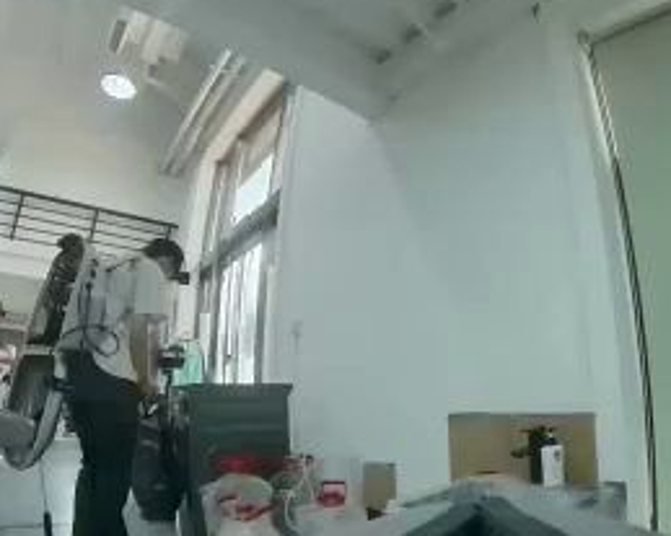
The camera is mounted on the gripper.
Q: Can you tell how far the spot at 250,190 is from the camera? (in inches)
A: It's 175.5 in away.
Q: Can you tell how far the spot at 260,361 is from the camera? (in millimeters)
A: It's roughly 3507 mm from the lens.
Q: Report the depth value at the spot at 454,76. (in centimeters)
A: Maybe 168.6 cm.
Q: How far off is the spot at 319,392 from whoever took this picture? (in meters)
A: The spot at 319,392 sits about 2.237 m away.
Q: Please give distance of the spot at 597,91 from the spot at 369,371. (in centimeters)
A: It's about 159.4 cm.
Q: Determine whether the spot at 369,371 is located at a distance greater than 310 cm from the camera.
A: No.
